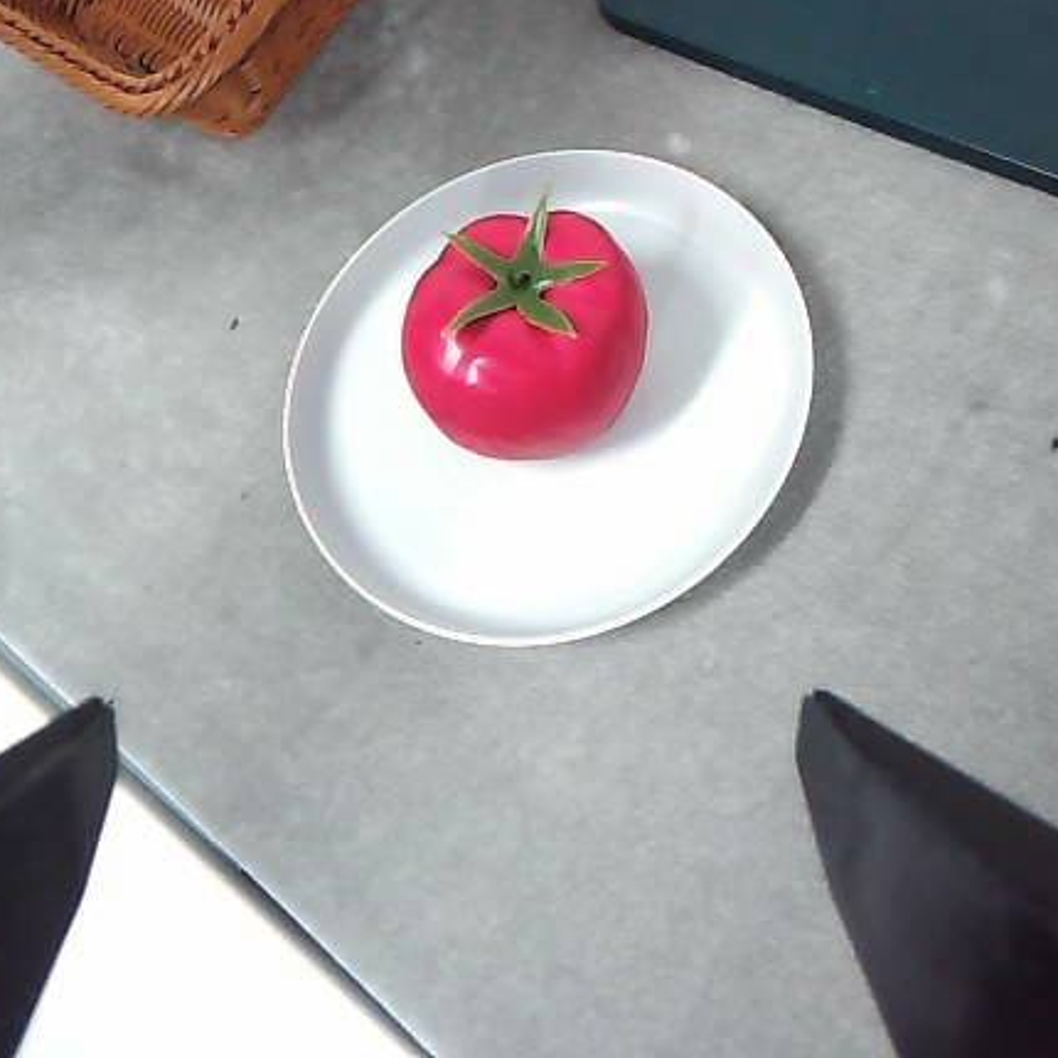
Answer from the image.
Which item is narrower across in real life, the white plate located at column 483, row 552 or the tomato located at column 522, row 343?
=> The tomato
Down or up in the picture: which way must the white plate located at column 483, row 552 go to end up at the tomato located at column 522, row 343?
=> Up
